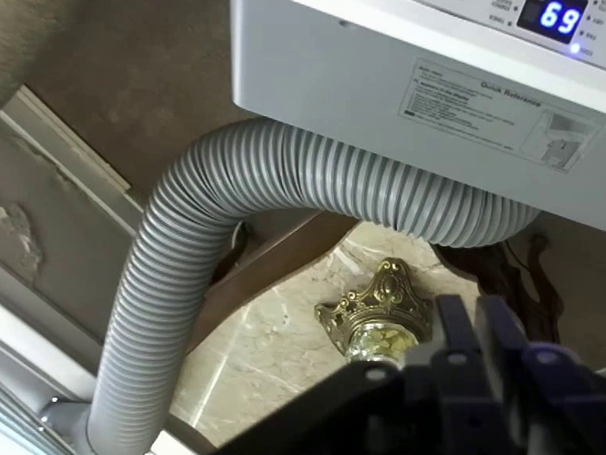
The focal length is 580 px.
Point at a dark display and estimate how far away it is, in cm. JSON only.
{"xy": [554, 8], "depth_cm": 39.5}
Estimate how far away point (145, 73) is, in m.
1.313
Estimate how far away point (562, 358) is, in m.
0.128
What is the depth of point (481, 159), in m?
0.507
